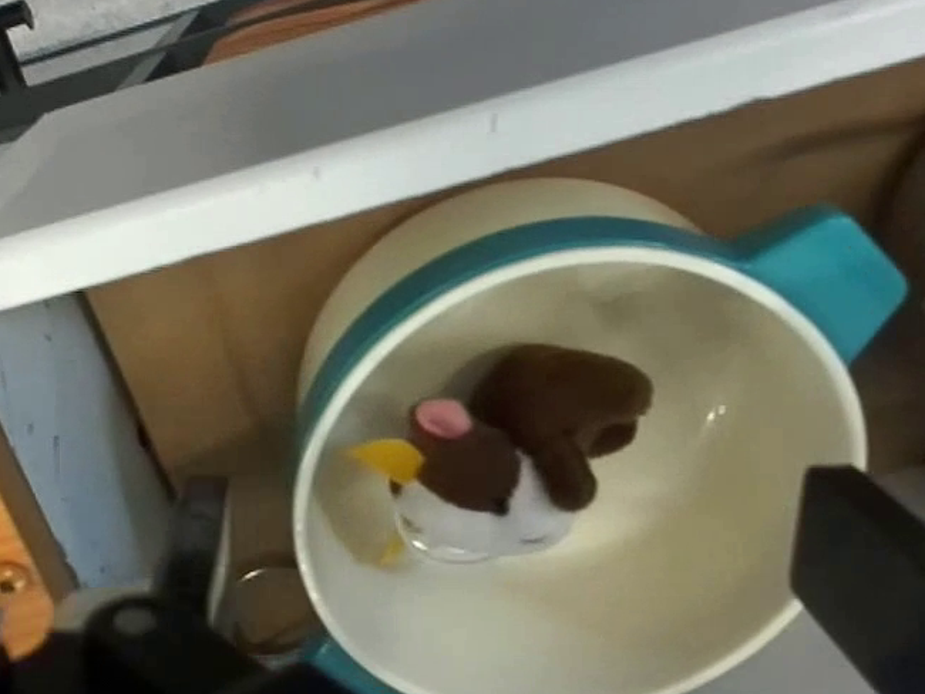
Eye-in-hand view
**how long is the brown plush toy at (493, 477) actually, not in the image
(A) 68 millimetres
(B) 126 millimetres
(C) 431 millimetres
(D) 233 millimetres**
A

**Determine whether the brown plush toy at (493, 477) is narrower than 20 millimetres.
(A) Yes
(B) No**
B

**Whats the length of the teal handle at (814, 256)
(A) 30 millimetres
(B) 8 millimetres
(C) 16 millimetres
(D) 57 millimetres**
A

**What's the grasp width for the teal handle at (814, 256)?
(A) 32 millimetres
(B) 20 millimetres
(C) 53 millimetres**
B

**Work out how far the brown plush toy at (493, 477) is from the teal handle at (814, 256).
(A) 83 millimetres
(B) 36 millimetres
(C) 126 millimetres
(D) 54 millimetres**
A

**depth of the brown plush toy at (493, 477)
(A) 125 millimetres
(B) 242 millimetres
(C) 65 millimetres**
B

**What's the camera depth reading for the teal handle at (814, 256)?
(A) 46 millimetres
(B) 96 millimetres
(C) 204 millimetres
(D) 433 millimetres**
C

